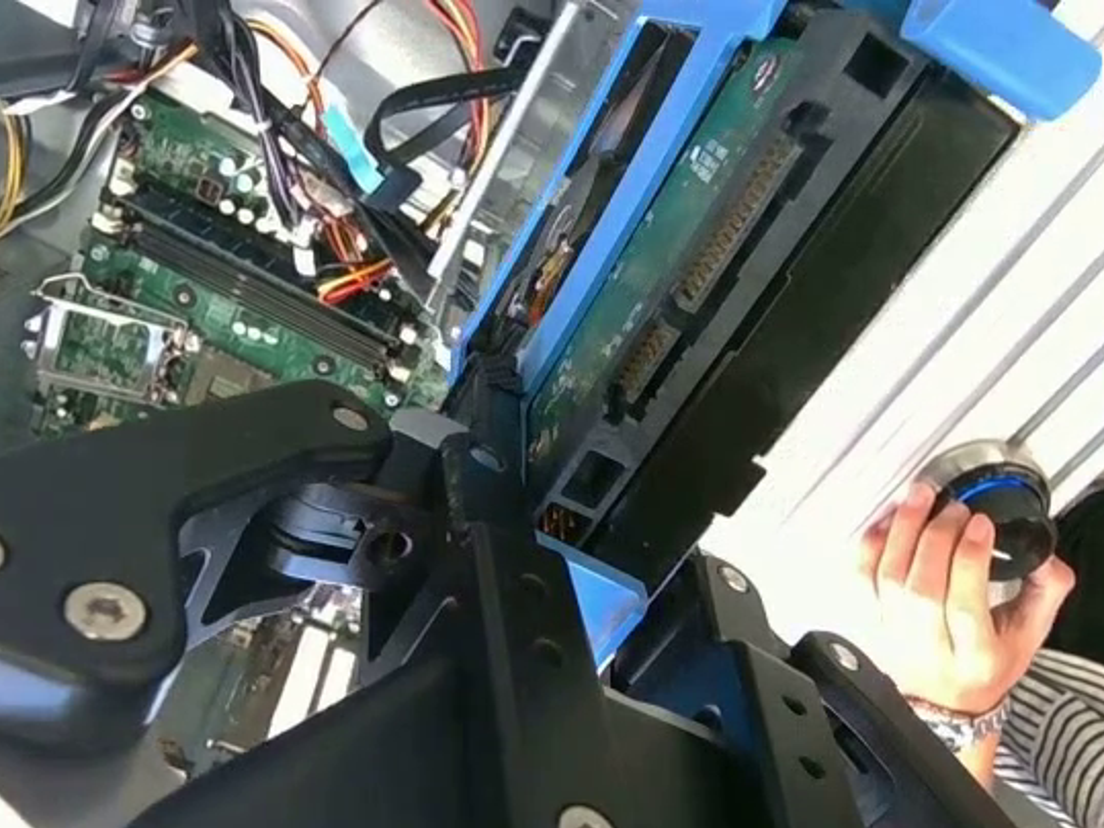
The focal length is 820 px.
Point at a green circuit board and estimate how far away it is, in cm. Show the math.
Pixel: (742, 111)
Opposite edges: (528, 463), (785, 39)
Apparent size = sqrt((785 - 528)**2 + (463 - 39)**2) = 496 px
Actual size ~ 6.8 cm
Depth = focal length * actual size / apparent size = 820 * 6.8 / 496 = 11.2 cm
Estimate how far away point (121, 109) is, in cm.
35.4
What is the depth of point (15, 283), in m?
0.362
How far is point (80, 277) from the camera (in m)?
0.378
